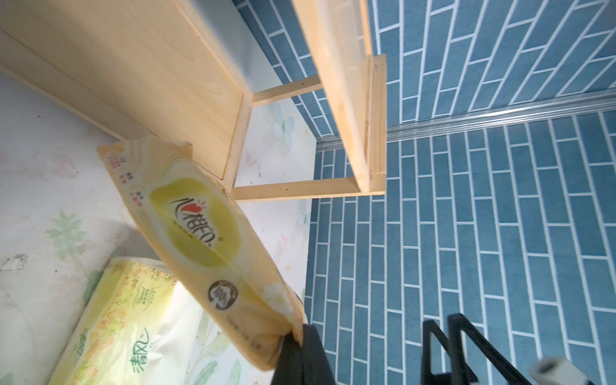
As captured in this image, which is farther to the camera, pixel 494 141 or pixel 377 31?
pixel 494 141

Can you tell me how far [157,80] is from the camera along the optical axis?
219mm

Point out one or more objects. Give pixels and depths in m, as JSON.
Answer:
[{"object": "orange-yellow tissue box", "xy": [196, 227], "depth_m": 0.093}, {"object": "wooden shelf", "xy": [133, 66], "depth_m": 0.199}]

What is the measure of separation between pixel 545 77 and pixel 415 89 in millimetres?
254

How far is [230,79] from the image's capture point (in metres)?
0.31

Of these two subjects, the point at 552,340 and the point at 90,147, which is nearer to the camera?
the point at 90,147

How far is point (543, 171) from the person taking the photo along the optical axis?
1.670 ft

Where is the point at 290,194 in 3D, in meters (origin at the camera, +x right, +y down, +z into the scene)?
(-0.014, -0.014, 0.273)

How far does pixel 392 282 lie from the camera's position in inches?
22.44

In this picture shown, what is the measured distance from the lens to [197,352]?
287 millimetres

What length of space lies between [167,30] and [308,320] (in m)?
0.65

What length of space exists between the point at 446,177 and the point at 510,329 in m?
0.35

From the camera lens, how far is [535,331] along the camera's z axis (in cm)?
44.7

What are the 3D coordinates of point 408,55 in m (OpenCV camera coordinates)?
(0.223, -0.291, 0.446)

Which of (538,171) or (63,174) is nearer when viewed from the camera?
(63,174)

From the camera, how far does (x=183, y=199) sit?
10.0 cm

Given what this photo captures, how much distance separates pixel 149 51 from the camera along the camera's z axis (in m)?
0.21

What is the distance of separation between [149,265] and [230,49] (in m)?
0.32
